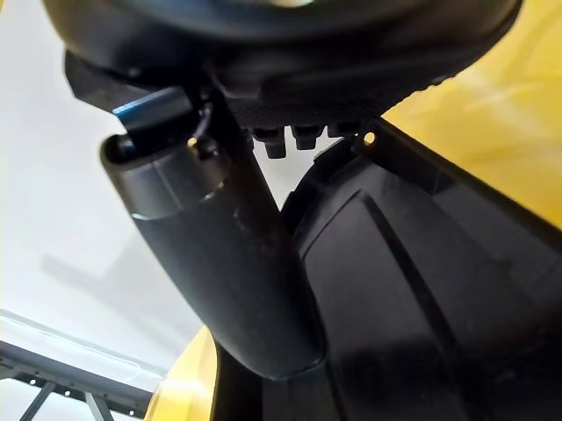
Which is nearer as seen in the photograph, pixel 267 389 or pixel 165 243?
pixel 165 243

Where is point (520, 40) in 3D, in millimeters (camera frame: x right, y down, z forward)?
(153, -113, 166)

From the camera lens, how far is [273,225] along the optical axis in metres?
0.069

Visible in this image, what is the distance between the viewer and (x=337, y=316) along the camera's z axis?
0.121m

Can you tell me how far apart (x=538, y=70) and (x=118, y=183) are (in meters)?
0.211

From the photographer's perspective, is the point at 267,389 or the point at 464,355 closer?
the point at 464,355

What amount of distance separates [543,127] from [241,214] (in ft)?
0.513

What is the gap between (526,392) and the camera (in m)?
0.063

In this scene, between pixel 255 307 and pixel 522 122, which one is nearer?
pixel 255 307

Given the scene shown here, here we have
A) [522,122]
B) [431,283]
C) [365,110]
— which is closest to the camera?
[365,110]

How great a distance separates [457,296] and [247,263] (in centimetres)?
7.3

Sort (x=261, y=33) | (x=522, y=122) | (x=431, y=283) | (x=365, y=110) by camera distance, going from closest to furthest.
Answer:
(x=261, y=33)
(x=365, y=110)
(x=431, y=283)
(x=522, y=122)

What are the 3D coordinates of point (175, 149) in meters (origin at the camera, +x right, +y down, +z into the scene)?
(-0.021, -0.014, 0.053)

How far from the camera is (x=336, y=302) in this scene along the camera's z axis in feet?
0.412

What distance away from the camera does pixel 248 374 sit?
0.113 meters

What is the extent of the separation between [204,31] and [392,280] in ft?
0.341

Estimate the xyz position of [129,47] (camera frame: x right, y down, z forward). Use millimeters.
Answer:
(-27, -31, 48)

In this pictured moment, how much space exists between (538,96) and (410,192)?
0.327 feet

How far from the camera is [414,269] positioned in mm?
103

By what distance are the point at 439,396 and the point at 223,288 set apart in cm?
7.5

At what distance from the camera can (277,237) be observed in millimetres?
70

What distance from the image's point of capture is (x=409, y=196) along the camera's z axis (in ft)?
0.365

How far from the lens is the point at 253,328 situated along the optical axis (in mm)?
73
